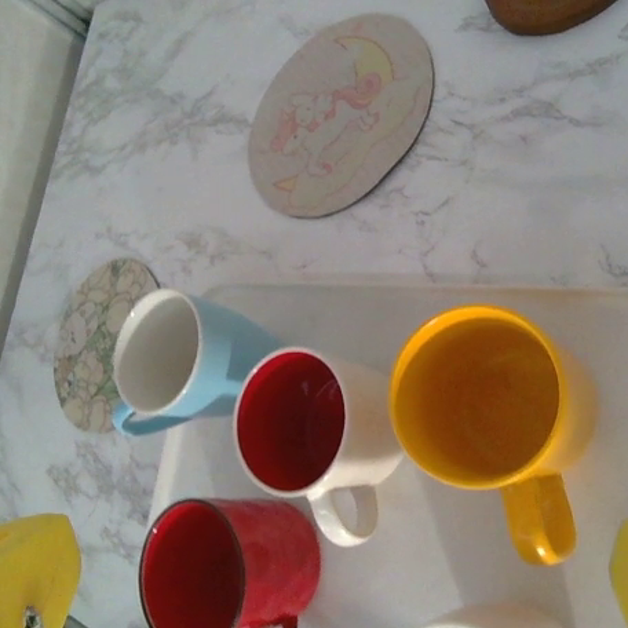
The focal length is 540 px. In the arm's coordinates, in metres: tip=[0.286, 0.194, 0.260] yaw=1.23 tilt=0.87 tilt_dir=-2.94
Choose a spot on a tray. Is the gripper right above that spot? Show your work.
Tray: pixel (441, 554)
Spot straight below the gripper: (576, 510)
Error right in the picture: about -0.084 m
Error up in the picture: about -0.027 m
Picture right, in the arm's axes = (cos(yaw), sin(yaw)) = (cos(1.23), sin(1.23)) = (0.334, 0.942)
Picture up, in the arm's axes = (-sin(yaw), cos(yaw)) = (-0.942, 0.334)
Move = error right * picture right + error up * picture up = -0.084 * (0.334, 0.942) + (-0.027) * (-0.942, 0.334) = (-0.003, -0.088) m
Goal = tip + move = (0.286, 0.194) + (-0.003, -0.088) = (0.283, 0.106) m
Length of the move = sqrt((-0.003)^2 + (-0.088)^2) = 0.088 m
Lined up (within 0.02 m)? 0.088 >= 0.02, so no
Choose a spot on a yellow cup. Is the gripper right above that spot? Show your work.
Yellow cup: pixel (493, 405)
Spot straight below the gripper: (576, 510)
Error right in the picture: about -0.042 m
Error up in the picture: about 0.058 m
Picture right, in the arm's axes = (cos(yaw), sin(yaw)) = (cos(1.23), sin(1.23)) = (0.334, 0.942)
Picture up, in the arm's axes = (-sin(yaw), cos(yaw)) = (-0.942, 0.334)
Move = error right * picture right + error up * picture up = -0.042 * (0.334, 0.942) + 0.058 * (-0.942, 0.334) = (-0.069, -0.020) m
Goal = tip + move = (0.286, 0.194) + (-0.069, -0.020) = (0.217, 0.174) m
Length of the move = sqrt((-0.069)^2 + (-0.020)^2) = 0.072 m
Lined up (within 0.02 m)? 0.072 >= 0.02, so no
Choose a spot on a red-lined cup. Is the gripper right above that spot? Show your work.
Red-lined cup: pixel (201, 543)
Spot straight below the gripper: (576, 510)
Error right in the picture: about -0.241 m
Error up in the picture: about -0.025 m
Picture right, in the arm's axes = (cos(yaw), sin(yaw)) = (cos(1.23), sin(1.23)) = (0.334, 0.942)
Picture up, in the arm's axes = (-sin(yaw), cos(yaw)) = (-0.942, 0.334)
Move = error right * picture right + error up * picture up = -0.241 * (0.334, 0.942) + (-0.025) * (-0.942, 0.334) = (-0.057, -0.235) m
Goal = tip + move = (0.286, 0.194) + (-0.057, -0.235) = (0.229, -0.041) m
Length of the move = sqrt((-0.057)^2 + (-0.235)^2) = 0.242 m
Lined up (within 0.02 m)? 0.242 >= 0.02, so no
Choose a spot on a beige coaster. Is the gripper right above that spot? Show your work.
Beige coaster: pixel (343, 110)
Spot straight below the gripper: (576, 510)
Error right in the picture: about -0.146 m
Error up in the picture: about 0.310 m
Picture right, in the arm's axes = (cos(yaw), sin(yaw)) = (cos(1.23), sin(1.23)) = (0.334, 0.942)
Picture up, in the arm's axes = (-sin(yaw), cos(yaw)) = (-0.942, 0.334)
Move = error right * picture right + error up * picture up = -0.146 * (0.334, 0.942) + 0.310 * (-0.942, 0.334) = (-0.341, -0.034) m
Goal = tip + move = (0.286, 0.194) + (-0.341, -0.034) = (-0.055, 0.160) m
Length of the move = sqrt((-0.341)^2 + (-0.034)^2) = 0.343 m
Lined up (within 0.02 m)? 0.343 >= 0.02, so no
